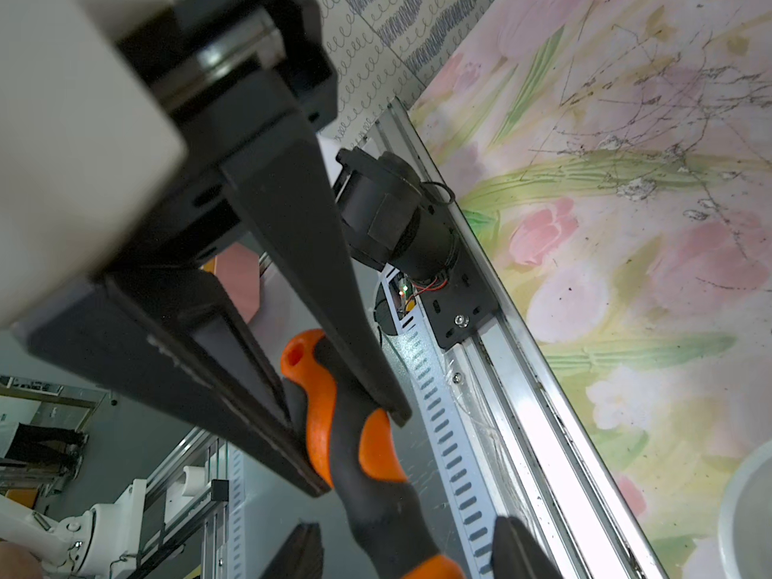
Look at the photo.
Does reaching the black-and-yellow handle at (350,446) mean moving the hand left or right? left
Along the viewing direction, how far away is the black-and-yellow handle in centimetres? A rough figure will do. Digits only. 10
